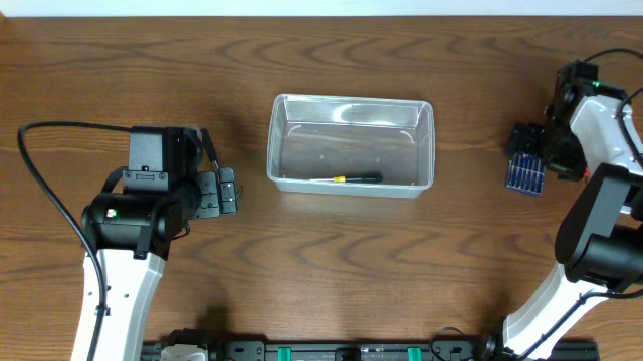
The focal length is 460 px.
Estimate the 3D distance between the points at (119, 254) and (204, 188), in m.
0.20
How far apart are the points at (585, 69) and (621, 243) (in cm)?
34.8
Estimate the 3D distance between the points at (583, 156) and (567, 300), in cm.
37.1
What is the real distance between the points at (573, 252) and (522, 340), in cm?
20.0
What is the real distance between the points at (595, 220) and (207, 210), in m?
0.47
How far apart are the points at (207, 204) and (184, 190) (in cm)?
6.4
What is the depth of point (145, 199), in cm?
46.1
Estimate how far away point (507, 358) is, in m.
0.67
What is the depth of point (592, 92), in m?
0.64
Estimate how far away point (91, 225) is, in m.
0.45
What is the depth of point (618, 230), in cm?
50.8
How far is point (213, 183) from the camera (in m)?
0.63
